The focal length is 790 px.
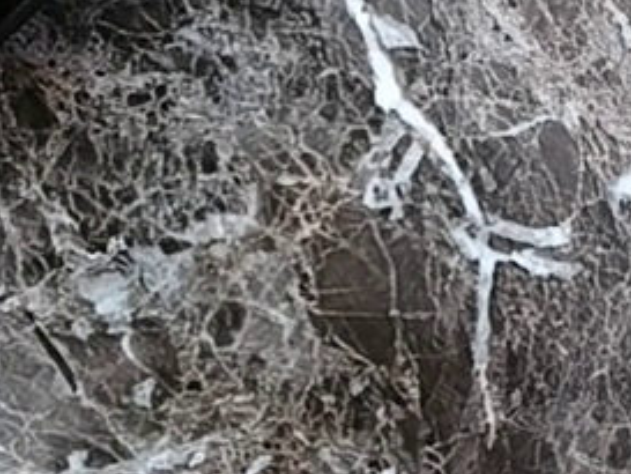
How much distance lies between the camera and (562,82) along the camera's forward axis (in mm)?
203

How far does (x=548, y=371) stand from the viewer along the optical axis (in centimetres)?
19.0

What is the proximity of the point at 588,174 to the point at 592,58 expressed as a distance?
3.4cm

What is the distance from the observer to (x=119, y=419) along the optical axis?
17.4 centimetres

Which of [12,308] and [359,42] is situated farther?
[359,42]

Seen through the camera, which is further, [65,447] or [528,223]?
[528,223]

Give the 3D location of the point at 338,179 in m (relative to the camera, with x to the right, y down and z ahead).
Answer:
(0.006, -0.014, 0.190)

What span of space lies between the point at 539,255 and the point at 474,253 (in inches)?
0.69

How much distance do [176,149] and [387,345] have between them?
0.224ft

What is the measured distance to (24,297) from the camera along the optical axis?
0.17 meters

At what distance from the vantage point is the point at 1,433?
0.555 ft

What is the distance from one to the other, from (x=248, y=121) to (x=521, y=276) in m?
0.08

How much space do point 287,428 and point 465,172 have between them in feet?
0.25

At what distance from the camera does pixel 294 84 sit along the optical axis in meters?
0.19

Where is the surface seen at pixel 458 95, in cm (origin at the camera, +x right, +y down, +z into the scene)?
(3.7, -3.6, 19.8)

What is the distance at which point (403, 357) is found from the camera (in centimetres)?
18.5

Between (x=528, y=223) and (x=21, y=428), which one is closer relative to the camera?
(x=21, y=428)

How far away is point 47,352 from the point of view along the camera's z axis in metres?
0.17

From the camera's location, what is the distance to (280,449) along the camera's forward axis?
17.8 centimetres

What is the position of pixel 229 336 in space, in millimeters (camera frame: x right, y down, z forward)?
(-20, 23, 180)

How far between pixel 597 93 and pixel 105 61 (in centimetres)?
12.9
